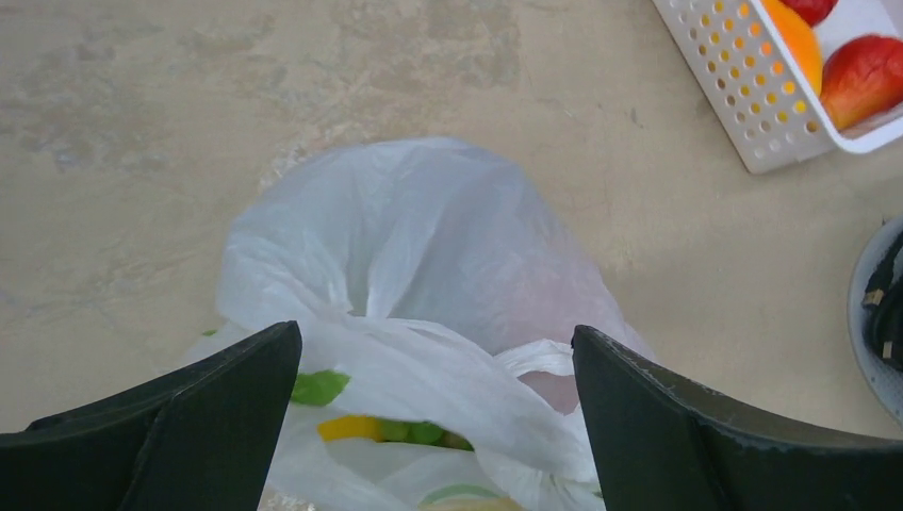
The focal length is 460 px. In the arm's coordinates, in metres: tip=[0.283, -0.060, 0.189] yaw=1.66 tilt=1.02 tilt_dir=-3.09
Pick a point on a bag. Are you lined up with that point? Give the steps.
Bag: pixel (426, 245)
Going straight down, the gripper lands at: (428, 338)
Gap right in the picture ~ -0.002 m
Gap up in the picture ~ 0.043 m
Picture right, in the arm's axes = (cos(yaw), sin(yaw)) = (cos(1.66), sin(1.66)) = (-0.089, 0.996)
Picture up, in the arm's axes = (-sin(yaw), cos(yaw)) = (-0.996, -0.089)
Move = gap right * picture right + gap up * picture up = -0.002 * (-0.089, 0.996) + 0.043 * (-0.996, -0.089) = (-0.043, -0.006) m
New position = tip + move = (0.283, -0.060) + (-0.043, -0.006) = (0.240, -0.066) m
Distance to move = sqrt((-0.043)**2 + (-0.006)**2) = 0.043 m
Lined up (within 0.02 m)? 0.043 >= 0.02, so no
